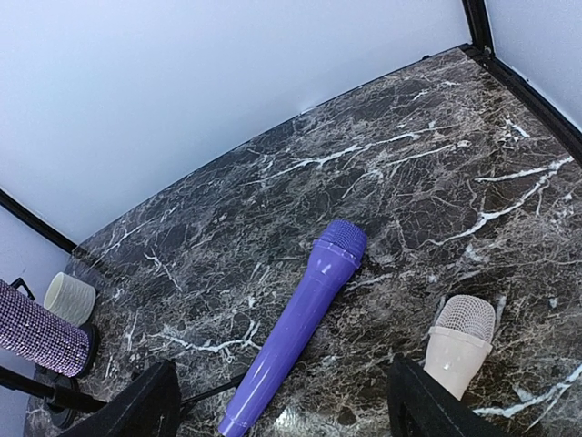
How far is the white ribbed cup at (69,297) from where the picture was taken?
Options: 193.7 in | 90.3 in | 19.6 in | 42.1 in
19.6 in

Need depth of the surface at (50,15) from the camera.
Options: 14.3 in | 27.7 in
14.3 in

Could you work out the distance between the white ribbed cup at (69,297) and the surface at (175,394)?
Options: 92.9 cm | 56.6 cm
56.6 cm

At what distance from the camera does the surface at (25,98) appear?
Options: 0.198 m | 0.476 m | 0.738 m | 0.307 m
0.476 m

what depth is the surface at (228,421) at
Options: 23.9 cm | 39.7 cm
23.9 cm

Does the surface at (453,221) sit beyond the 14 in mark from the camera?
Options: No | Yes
No

